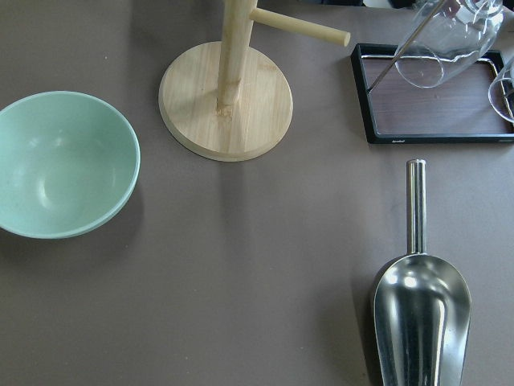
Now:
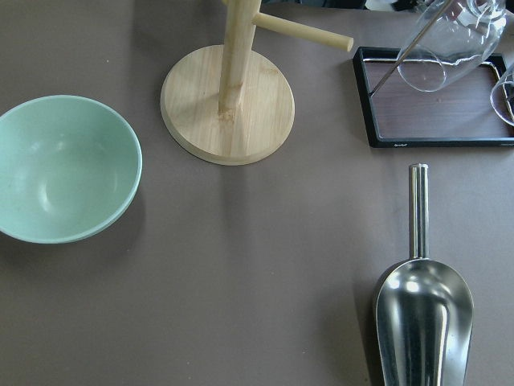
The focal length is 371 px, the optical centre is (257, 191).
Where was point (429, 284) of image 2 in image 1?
[426, 279]
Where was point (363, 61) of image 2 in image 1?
[361, 58]
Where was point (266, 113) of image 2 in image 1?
[264, 110]
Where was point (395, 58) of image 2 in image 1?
[393, 54]
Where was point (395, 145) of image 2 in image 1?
[393, 141]
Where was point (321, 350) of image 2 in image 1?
[319, 345]
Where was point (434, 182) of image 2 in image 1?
[432, 178]
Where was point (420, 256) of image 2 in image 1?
[418, 252]
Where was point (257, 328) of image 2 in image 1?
[255, 323]
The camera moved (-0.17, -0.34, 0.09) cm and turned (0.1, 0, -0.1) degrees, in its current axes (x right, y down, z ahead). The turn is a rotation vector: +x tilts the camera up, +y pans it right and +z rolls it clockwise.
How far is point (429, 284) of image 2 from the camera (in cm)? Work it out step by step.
In image 1: (426, 279)
Lens distortion: small
With the camera's turn undone = (426, 279) rotated by (-0.1, 0, 0.1) degrees = (426, 280)
Shift in y = 280 − 284 = -4 px, too small to triangulate
Depth ≈ 35.7 cm
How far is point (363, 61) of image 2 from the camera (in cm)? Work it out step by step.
In image 1: (361, 58)
Lens distortion: small
With the camera's turn undone = (361, 58) rotated by (-0.1, 0, 0.1) degrees = (361, 59)
Shift in x = 361 − 363 = -2 px, too small to triangulate
Depth ≈ 45.1 cm
